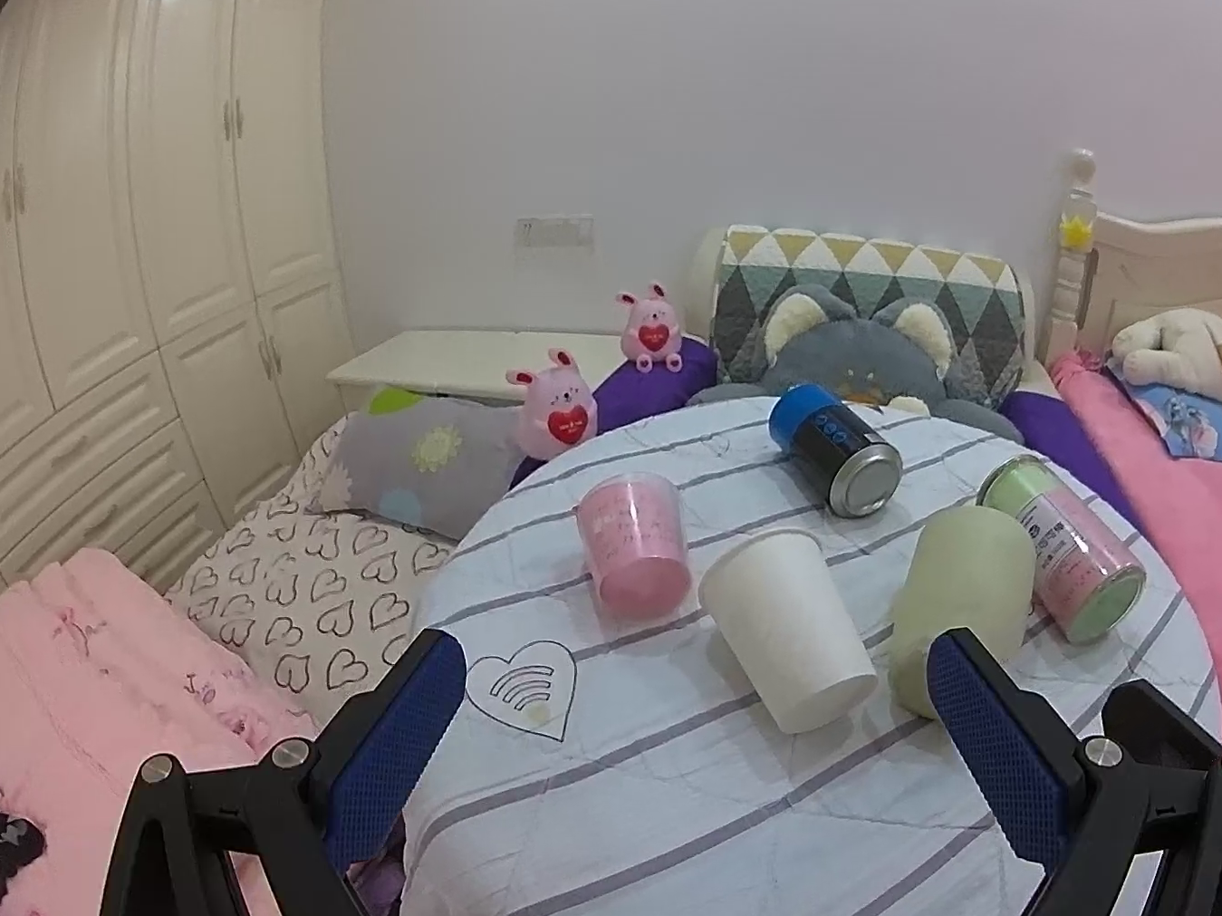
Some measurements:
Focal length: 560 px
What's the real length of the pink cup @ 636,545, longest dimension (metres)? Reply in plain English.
The length of the pink cup @ 636,545 is about 0.089 metres.

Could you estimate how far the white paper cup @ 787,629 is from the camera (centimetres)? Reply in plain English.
Relative to the camera, the white paper cup @ 787,629 sits at a depth of 24.9 centimetres.

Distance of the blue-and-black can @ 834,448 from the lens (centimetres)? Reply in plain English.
The blue-and-black can @ 834,448 is at a depth of 39.2 centimetres.

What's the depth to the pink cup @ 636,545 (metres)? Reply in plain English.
The pink cup @ 636,545 has a depth from the camera of 0.306 metres.

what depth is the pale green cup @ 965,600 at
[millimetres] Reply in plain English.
Measured from the camera, the pale green cup @ 965,600 is 249 millimetres away.

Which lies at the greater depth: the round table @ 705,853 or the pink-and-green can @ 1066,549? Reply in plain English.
From the camera's viewpoint, the farther of the round table @ 705,853 and the pink-and-green can @ 1066,549 is the pink-and-green can.

